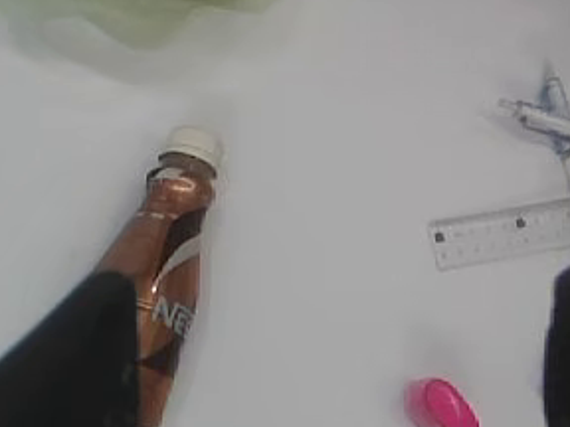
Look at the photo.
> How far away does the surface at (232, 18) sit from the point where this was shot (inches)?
23.5 inches
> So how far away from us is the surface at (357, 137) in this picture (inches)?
23.0 inches
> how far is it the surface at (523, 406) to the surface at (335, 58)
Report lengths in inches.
9.0 inches
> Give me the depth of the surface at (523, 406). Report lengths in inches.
21.7 inches
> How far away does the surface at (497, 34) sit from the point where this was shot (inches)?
24.4 inches
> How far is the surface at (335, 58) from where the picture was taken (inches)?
23.5 inches
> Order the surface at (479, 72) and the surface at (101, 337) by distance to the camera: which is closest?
the surface at (101, 337)
